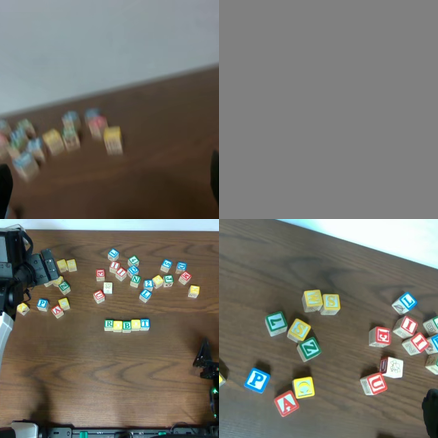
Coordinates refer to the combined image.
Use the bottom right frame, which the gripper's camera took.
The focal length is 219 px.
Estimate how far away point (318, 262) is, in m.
0.453
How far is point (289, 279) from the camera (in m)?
0.428
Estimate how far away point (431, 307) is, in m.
0.478
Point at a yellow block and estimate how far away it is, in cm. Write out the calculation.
Position in the image: (303, 386)
Edges: (302, 377), (305, 398)
Span in pixels = sqrt((305 - 302)**2 + (398 - 377)**2) = 21 px
True span ~ 3.2 cm
Distance from the camera = focal length * true span / span in pixels = 219 * 3.2 / 21 = 33.4 cm
